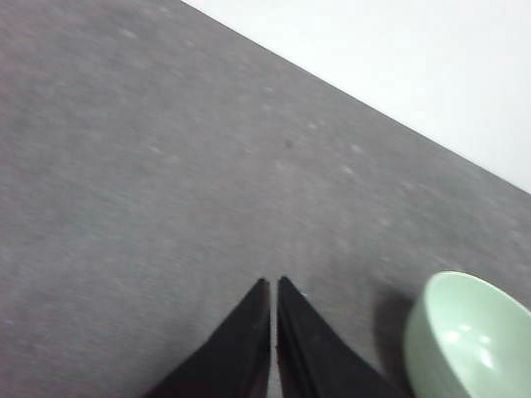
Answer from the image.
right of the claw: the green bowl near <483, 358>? Yes
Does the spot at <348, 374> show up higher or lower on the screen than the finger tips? Lower
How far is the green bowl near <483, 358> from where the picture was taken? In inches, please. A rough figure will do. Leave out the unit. 13
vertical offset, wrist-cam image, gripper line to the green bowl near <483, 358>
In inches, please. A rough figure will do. down: 7
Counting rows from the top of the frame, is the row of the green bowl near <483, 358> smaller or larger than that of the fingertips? Larger
